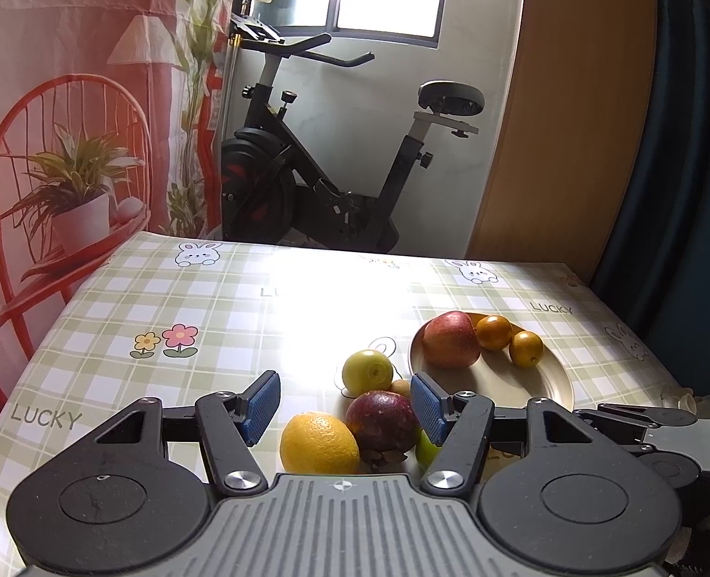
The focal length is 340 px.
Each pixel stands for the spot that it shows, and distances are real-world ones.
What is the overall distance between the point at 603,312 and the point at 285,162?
41.69 inches

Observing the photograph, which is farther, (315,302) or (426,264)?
(426,264)

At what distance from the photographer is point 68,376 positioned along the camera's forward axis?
0.849ft

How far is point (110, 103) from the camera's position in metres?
0.475

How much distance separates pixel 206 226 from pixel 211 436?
1191 millimetres

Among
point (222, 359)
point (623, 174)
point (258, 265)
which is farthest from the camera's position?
point (623, 174)

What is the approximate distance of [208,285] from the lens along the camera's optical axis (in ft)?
1.422

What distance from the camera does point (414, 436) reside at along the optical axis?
0.241 m

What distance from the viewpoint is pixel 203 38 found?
28.43 inches

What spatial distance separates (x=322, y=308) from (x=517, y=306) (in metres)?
0.304

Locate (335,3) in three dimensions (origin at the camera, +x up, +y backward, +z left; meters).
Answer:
(1.285, -1.156, 0.075)

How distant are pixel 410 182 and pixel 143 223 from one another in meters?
1.048

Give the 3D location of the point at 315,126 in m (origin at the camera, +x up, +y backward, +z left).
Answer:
(0.692, -1.354, 0.163)

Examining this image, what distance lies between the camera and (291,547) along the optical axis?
4.2 centimetres

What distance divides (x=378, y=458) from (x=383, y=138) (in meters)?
1.304

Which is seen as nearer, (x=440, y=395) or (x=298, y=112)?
(x=440, y=395)

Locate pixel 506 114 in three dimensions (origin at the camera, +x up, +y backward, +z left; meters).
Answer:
(0.360, -0.602, -0.315)

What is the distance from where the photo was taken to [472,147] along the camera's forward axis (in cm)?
123.9

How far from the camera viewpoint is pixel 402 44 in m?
1.068

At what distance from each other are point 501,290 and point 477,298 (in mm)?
66

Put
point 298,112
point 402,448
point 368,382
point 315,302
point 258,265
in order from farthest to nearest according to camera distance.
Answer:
point 298,112
point 258,265
point 315,302
point 368,382
point 402,448

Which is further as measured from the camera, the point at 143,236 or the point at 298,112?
the point at 298,112

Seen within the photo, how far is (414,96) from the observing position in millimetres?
1172
